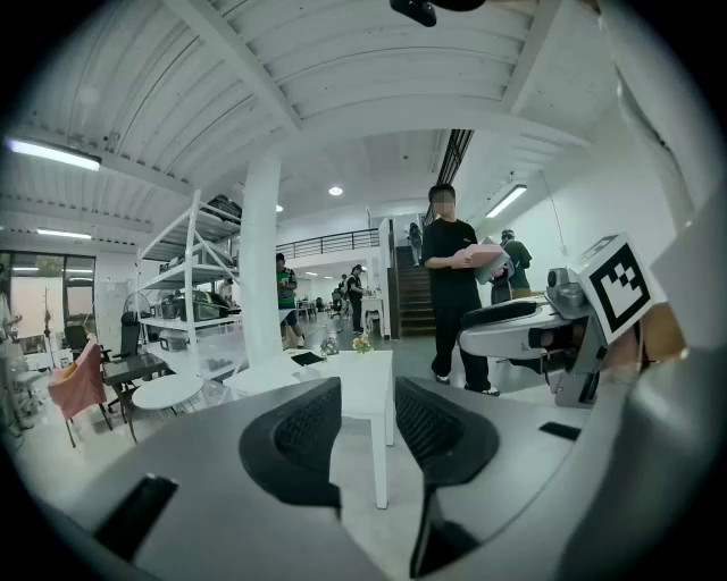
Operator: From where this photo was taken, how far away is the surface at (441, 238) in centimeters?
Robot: 120
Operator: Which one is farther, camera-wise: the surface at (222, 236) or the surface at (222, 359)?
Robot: surface at (222, 236)
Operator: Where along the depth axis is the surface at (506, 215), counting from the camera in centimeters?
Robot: 268
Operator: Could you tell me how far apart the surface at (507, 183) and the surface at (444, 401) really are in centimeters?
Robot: 357
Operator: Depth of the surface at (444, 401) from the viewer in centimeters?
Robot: 7
